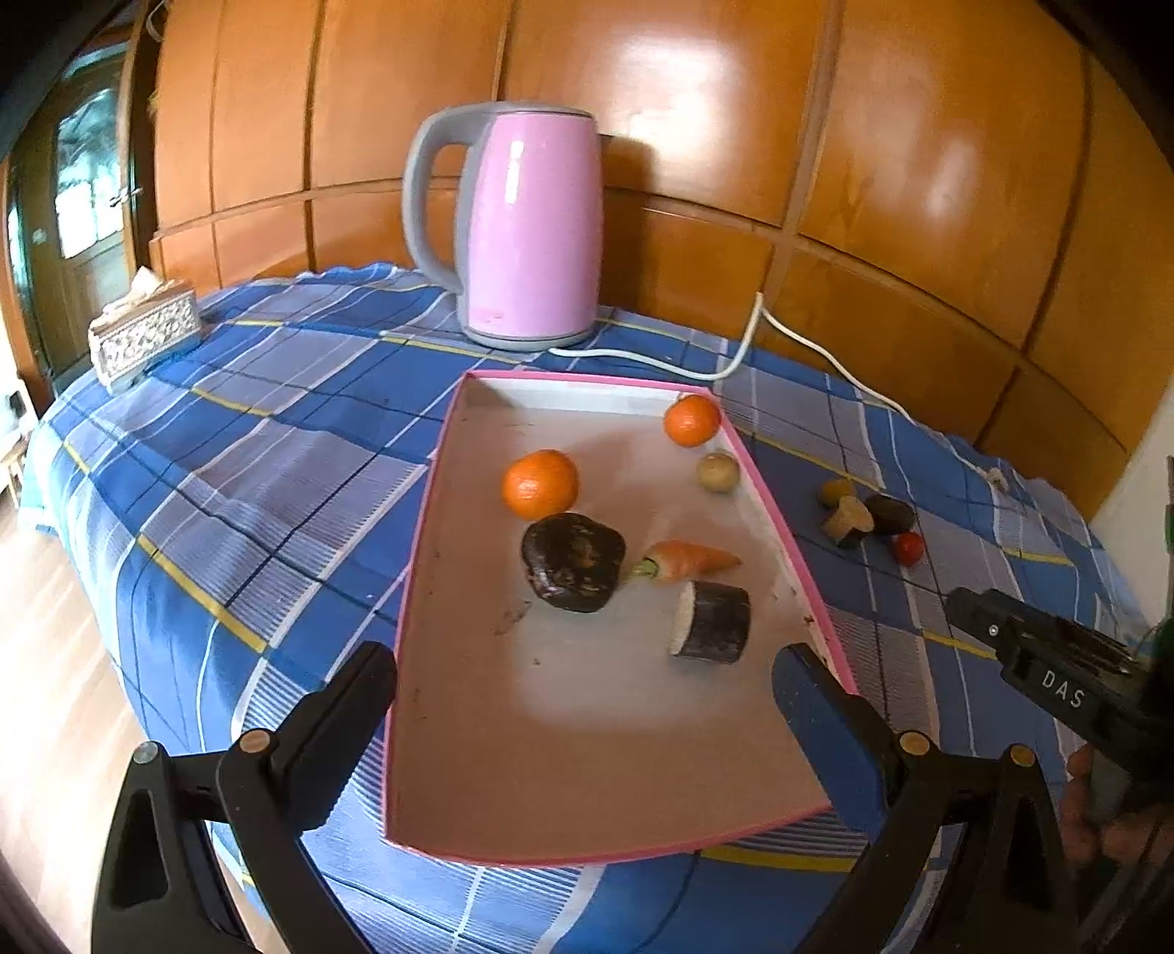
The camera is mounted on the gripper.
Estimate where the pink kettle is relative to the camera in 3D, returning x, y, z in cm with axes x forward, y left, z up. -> (33.6, 4.7, 23.7)
